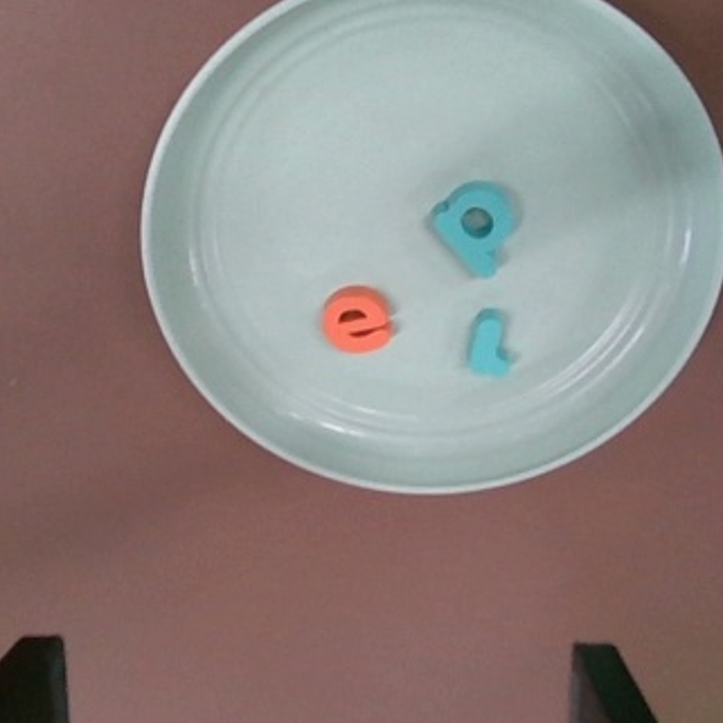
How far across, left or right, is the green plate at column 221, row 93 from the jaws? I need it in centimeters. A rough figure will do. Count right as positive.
-4

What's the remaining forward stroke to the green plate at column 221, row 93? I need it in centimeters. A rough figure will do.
13

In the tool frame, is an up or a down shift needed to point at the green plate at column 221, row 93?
up

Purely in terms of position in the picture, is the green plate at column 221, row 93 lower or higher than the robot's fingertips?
higher

